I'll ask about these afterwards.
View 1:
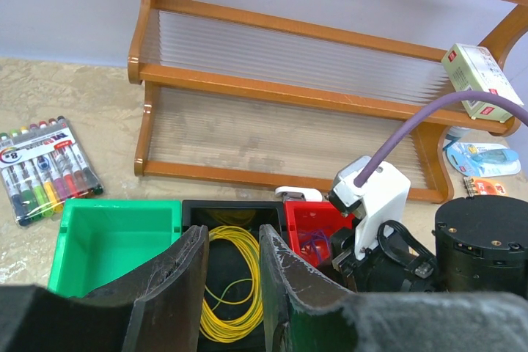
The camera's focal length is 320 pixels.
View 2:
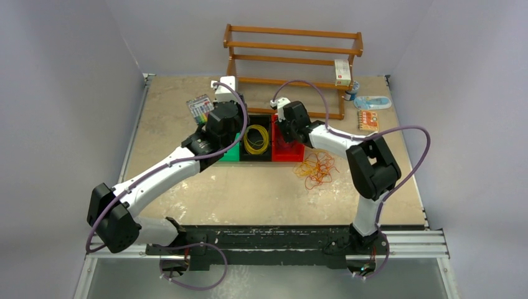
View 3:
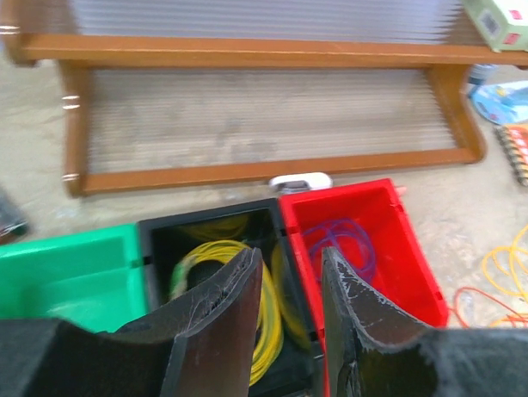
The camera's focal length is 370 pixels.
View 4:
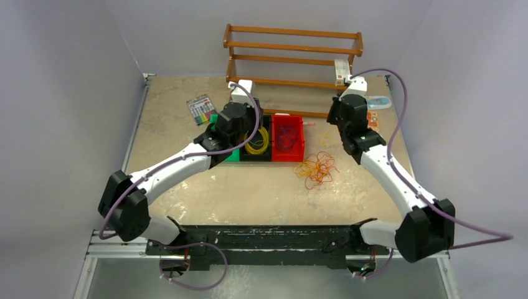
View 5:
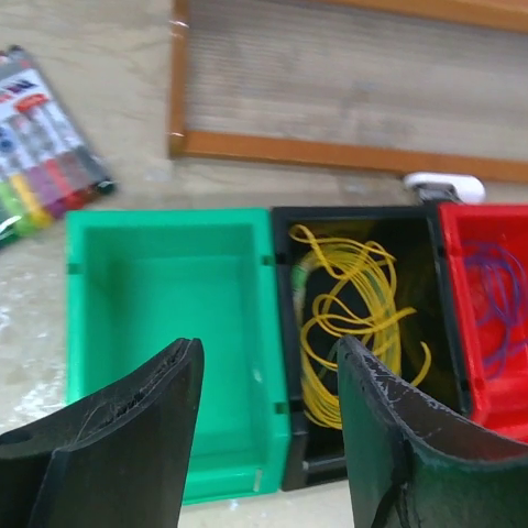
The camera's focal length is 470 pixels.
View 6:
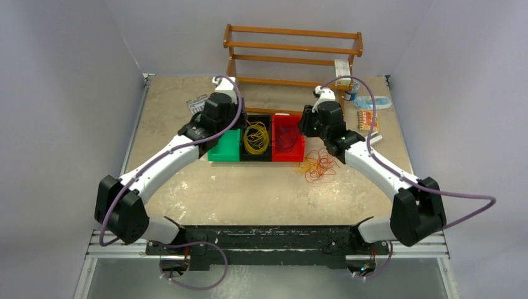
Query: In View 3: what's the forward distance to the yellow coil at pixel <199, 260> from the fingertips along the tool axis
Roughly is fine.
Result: Looks like 11cm.
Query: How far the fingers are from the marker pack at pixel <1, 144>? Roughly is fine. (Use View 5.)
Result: Roughly 30cm.
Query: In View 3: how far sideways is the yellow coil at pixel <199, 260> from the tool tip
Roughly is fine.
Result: For the yellow coil at pixel <199, 260>: 10cm left.
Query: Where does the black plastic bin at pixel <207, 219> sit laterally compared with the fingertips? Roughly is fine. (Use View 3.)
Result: Estimate: 8cm left.
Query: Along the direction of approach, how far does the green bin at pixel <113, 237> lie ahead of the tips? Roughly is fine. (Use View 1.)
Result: The green bin at pixel <113, 237> is 13cm ahead.
